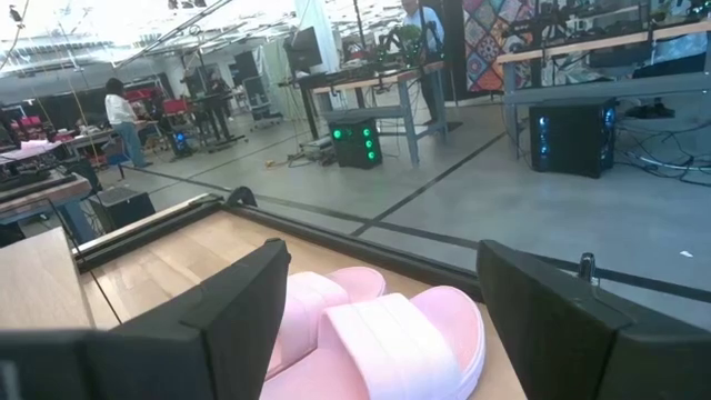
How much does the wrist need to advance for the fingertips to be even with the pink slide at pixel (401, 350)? 98 mm in the pointing direction.
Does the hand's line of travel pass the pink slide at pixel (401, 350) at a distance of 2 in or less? no
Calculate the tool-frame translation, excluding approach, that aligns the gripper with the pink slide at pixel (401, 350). You'd move 23 mm right and 127 mm down.
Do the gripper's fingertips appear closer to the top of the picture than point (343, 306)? Yes.
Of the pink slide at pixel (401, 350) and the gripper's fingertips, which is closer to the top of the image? The gripper's fingertips are closer to the top edge than the pink slide at pixel (401, 350).
